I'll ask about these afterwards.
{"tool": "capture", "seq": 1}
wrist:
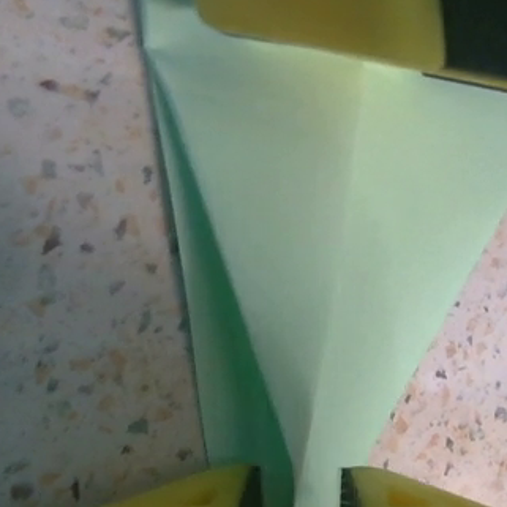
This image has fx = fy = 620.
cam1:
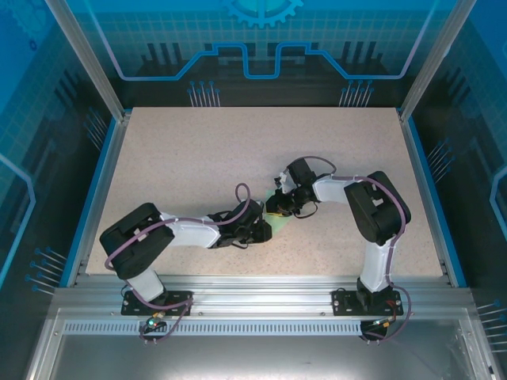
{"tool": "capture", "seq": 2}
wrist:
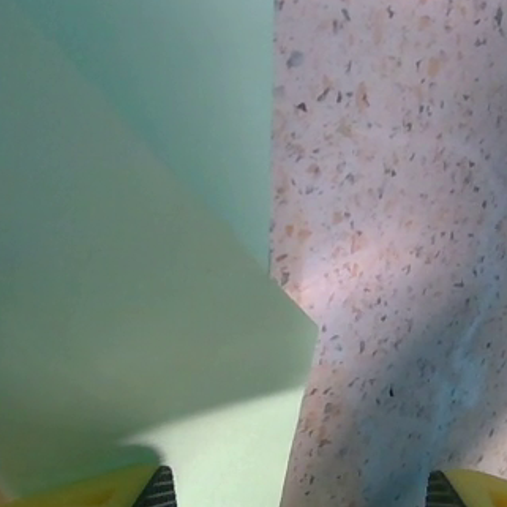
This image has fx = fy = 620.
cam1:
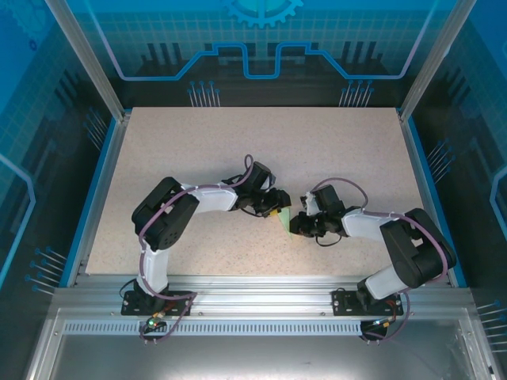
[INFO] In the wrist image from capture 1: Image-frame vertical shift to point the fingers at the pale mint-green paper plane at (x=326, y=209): up
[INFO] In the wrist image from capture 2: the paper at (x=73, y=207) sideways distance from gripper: 28 mm left
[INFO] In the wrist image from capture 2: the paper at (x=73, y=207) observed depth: 76 mm
